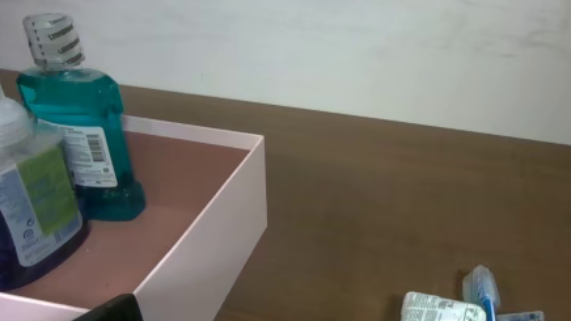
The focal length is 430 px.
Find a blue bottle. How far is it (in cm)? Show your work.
Pixel: (70, 92)
Edges: (29, 16), (136, 216)
Apparent size = √((136 − 29)² + (216 − 16)²) = 227 px
Real size ≈ 17.5 cm
Depth = focal length × real size / apparent size = 430 × 17.5 / 227 = 33.1 cm
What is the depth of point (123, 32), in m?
0.638
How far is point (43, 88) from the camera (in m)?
0.312
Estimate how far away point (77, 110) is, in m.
0.317
